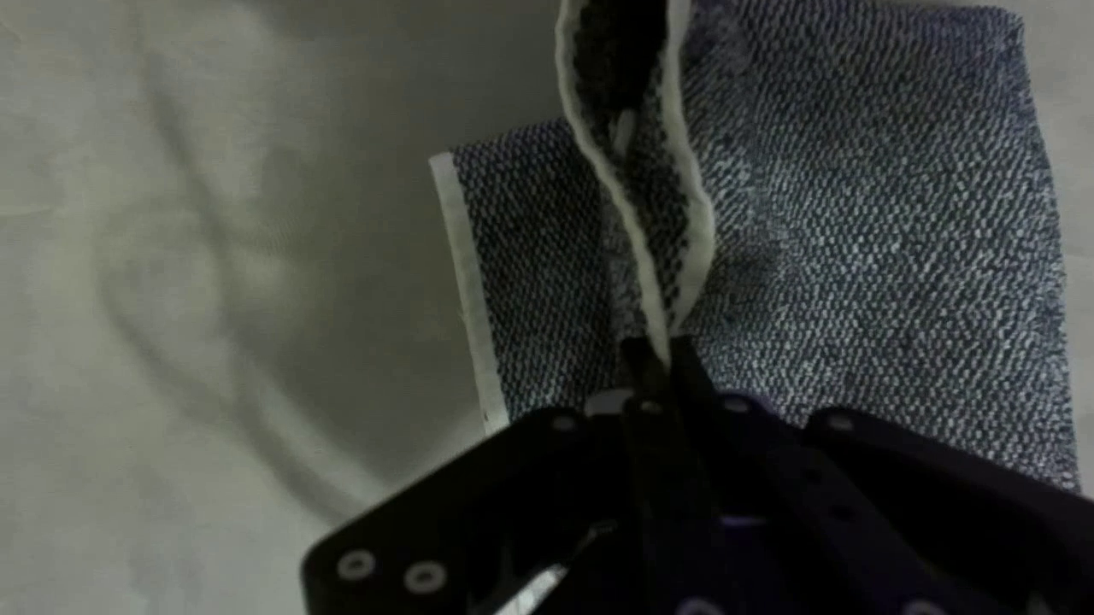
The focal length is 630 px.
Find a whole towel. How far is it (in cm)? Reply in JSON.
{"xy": [856, 266], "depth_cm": 19.9}
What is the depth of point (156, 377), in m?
0.235
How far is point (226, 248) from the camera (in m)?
0.235
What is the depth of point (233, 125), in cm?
23.4
